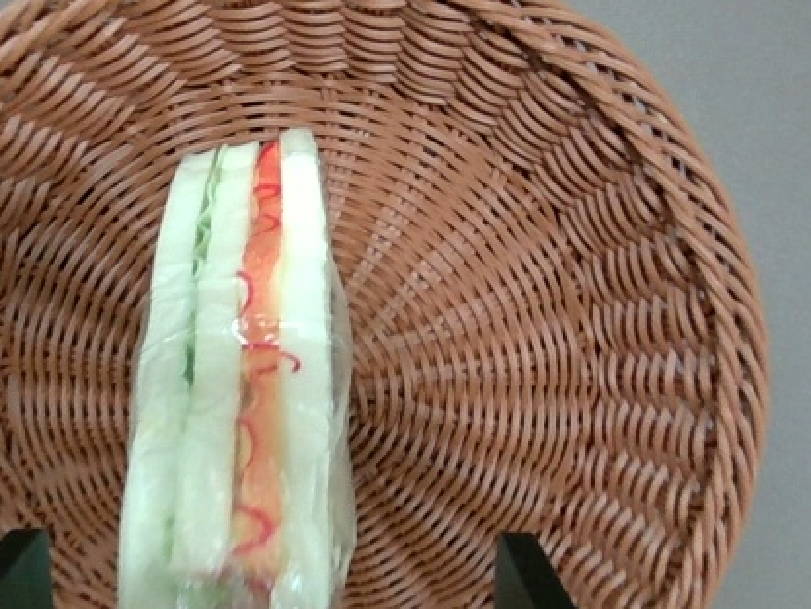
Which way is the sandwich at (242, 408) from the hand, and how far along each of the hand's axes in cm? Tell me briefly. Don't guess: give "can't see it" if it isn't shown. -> 0.9 centimeters to the left, 2.5 centimeters up and 1.7 centimeters forward, relative to the hand.
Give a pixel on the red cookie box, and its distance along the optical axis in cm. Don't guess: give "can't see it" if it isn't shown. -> can't see it
